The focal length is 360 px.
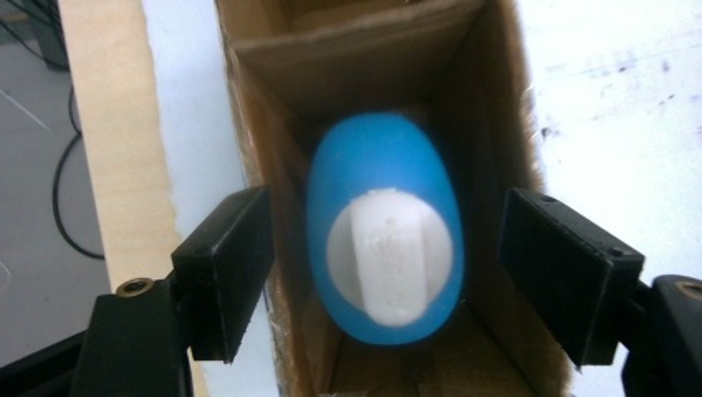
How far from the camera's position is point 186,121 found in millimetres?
293

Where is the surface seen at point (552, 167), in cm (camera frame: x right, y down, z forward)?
(15.6, -2.3, 27.4)

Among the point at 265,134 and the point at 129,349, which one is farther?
the point at 265,134

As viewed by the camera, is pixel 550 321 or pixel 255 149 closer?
pixel 550 321

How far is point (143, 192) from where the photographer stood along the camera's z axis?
30.1 centimetres

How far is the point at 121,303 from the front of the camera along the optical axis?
62 mm

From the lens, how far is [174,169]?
0.964 ft

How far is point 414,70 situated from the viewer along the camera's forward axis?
6.61 inches

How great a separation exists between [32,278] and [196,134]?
1.008 metres

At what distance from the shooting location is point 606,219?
27.0 centimetres

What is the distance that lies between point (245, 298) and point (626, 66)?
0.326m

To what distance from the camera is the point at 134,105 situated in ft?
0.995

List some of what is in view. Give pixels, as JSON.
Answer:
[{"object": "white cap", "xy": [384, 240]}]

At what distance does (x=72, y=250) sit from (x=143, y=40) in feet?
2.909

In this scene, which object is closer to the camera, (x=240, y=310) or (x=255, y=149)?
(x=240, y=310)

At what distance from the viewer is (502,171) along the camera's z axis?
0.447 ft

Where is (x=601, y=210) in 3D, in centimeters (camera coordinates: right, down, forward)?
(19.2, 1.0, 27.1)
